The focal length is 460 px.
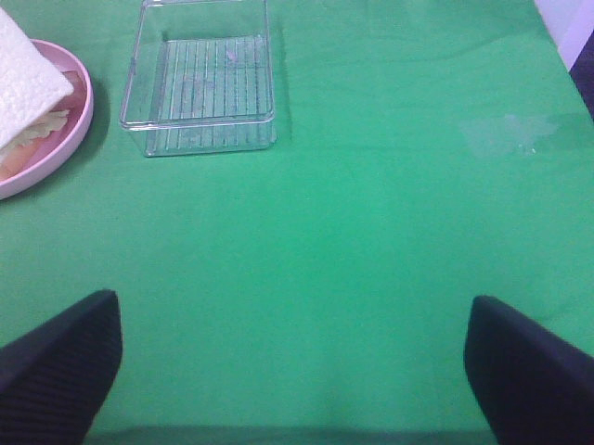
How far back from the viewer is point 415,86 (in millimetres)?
475

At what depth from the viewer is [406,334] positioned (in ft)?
1.087

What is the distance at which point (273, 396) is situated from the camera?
0.310m

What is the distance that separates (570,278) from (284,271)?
0.708 feet

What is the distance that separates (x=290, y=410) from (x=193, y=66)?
0.360m

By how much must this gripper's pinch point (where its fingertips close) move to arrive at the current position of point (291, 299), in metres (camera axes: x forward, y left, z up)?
(0.227, 0.004, -0.040)

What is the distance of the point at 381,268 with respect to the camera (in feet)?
1.182

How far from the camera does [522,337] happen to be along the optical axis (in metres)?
0.097

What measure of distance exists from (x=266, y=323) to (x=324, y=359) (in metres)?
0.048

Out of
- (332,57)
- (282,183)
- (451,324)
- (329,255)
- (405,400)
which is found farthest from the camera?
(332,57)

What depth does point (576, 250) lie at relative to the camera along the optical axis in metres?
0.367

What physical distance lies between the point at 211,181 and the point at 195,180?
1.4 cm

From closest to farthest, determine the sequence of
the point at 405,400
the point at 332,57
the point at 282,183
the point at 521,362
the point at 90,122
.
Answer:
1. the point at 521,362
2. the point at 405,400
3. the point at 282,183
4. the point at 90,122
5. the point at 332,57

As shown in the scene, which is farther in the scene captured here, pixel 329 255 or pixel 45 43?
pixel 45 43

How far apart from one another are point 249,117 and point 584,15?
1.207ft

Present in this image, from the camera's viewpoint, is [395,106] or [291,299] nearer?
[291,299]

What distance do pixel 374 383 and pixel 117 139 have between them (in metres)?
0.315

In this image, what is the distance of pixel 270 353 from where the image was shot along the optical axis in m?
0.325

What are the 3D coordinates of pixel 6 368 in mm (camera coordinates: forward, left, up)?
(79, 49, -28)

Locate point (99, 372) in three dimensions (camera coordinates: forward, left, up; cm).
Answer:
(10.7, 4.5, -3.8)

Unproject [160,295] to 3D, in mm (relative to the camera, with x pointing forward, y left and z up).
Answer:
(352, 103, -68)

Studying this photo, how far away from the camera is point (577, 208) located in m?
0.389

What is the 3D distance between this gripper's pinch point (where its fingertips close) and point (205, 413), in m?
0.221

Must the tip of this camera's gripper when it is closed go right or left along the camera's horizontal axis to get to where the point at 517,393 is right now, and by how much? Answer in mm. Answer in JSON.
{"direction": "right", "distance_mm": 46}

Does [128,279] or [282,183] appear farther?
[282,183]

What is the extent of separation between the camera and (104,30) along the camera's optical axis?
53.8cm

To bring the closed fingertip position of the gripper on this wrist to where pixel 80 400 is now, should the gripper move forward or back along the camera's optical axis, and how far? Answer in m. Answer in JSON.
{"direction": "back", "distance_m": 0.022}
